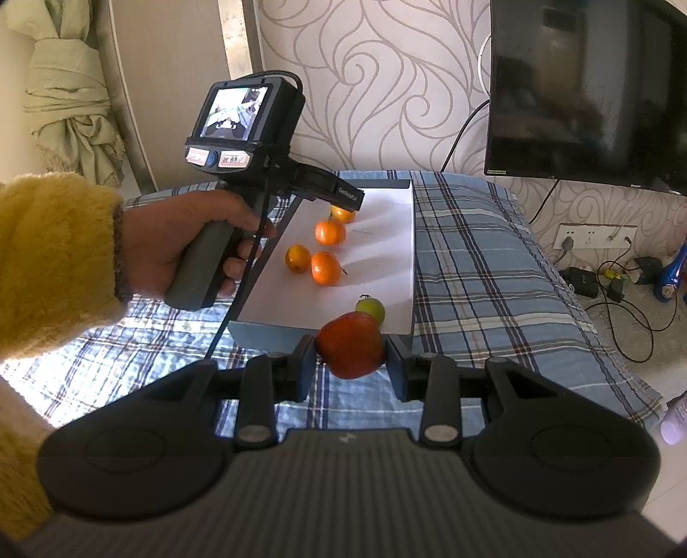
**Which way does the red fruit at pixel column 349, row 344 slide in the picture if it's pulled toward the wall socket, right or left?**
Right

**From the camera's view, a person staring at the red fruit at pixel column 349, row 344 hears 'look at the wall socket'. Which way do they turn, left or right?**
Right

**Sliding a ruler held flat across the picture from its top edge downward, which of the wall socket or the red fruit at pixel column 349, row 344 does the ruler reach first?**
The wall socket

